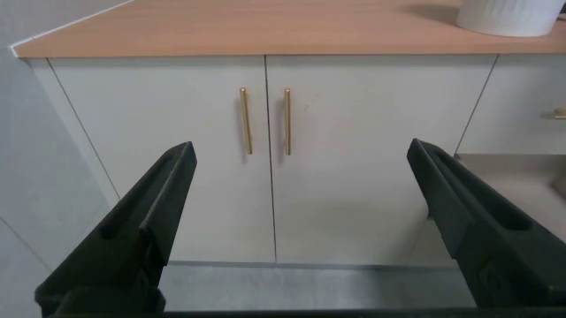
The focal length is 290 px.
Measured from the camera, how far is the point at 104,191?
0.652 metres

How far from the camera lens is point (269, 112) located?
0.514 meters

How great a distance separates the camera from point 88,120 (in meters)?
0.532

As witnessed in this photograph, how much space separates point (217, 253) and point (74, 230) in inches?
13.85

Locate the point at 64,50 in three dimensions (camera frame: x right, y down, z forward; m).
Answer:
(-0.338, -0.172, 0.446)

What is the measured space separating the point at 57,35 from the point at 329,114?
49.3cm

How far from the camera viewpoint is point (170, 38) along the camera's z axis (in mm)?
470

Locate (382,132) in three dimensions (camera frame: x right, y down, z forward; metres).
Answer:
(0.186, -0.054, 0.537)

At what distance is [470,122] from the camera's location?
0.519 metres

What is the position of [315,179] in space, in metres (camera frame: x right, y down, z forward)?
(0.070, 0.038, 0.621)

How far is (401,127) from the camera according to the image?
0.529 meters

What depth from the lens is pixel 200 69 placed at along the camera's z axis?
0.463 metres

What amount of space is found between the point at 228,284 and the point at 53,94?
0.686 meters

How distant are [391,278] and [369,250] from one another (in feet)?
0.661

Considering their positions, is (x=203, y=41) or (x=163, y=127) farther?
(x=163, y=127)

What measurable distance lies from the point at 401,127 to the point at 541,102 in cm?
23.4

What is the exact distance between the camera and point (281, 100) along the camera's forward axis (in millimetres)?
498

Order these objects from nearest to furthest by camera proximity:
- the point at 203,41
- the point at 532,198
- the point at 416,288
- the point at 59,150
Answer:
the point at 203,41
the point at 59,150
the point at 532,198
the point at 416,288

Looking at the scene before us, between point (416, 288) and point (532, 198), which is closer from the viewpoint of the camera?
point (532, 198)

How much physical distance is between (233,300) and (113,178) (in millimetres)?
502

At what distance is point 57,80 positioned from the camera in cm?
48.3

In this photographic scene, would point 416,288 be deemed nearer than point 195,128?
No

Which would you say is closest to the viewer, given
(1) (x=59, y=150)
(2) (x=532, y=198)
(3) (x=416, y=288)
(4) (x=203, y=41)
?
(4) (x=203, y=41)
